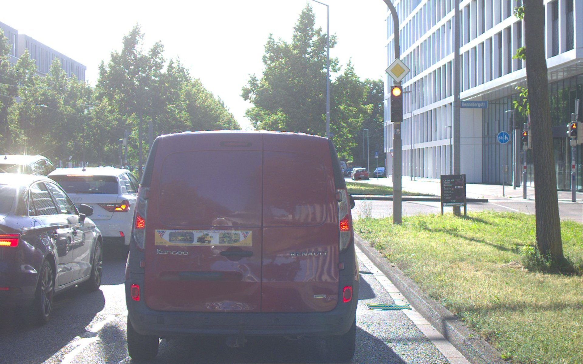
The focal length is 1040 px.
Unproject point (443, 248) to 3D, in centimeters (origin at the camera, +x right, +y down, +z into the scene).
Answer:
(251, 113, 1699)

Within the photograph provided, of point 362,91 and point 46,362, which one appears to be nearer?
point 46,362

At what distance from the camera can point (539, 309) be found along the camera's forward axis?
10.0 meters

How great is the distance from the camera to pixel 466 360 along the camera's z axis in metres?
8.41

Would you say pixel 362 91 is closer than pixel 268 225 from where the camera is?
No

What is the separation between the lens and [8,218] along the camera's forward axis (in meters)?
9.22

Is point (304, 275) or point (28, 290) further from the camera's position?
point (28, 290)

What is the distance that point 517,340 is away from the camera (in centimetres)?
828

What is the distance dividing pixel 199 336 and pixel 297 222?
3.51ft

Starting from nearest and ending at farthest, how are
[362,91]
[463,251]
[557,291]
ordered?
[557,291], [463,251], [362,91]

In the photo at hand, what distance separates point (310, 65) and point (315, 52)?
1.49m

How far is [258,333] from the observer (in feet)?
24.1

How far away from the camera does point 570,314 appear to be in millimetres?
9813

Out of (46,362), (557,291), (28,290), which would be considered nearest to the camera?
(46,362)

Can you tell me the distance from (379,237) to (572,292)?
26.5 ft

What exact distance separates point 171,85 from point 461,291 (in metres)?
58.2

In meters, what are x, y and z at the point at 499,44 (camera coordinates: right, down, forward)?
(14.15, -8.99, 70.27)

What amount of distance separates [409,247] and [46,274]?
28.9 ft

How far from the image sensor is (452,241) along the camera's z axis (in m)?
18.2

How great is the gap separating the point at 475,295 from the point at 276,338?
4.25 metres

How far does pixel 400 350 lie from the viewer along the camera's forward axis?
29.0ft

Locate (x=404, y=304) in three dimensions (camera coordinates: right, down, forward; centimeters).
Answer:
(131, 143, 1187)

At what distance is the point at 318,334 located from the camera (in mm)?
7448
